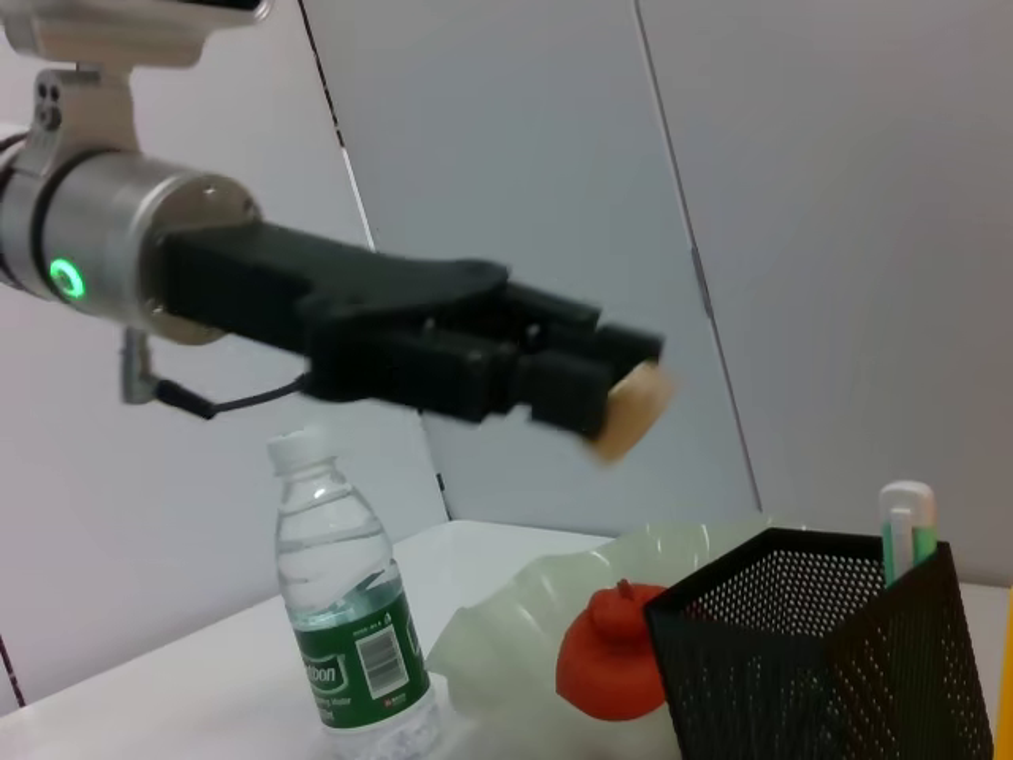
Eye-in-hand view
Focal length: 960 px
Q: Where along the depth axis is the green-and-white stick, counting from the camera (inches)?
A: Approximately 11.9 inches
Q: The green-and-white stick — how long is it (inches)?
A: Approximately 1.1 inches
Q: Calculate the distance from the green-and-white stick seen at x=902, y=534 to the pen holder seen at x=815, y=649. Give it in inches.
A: Approximately 2.3 inches
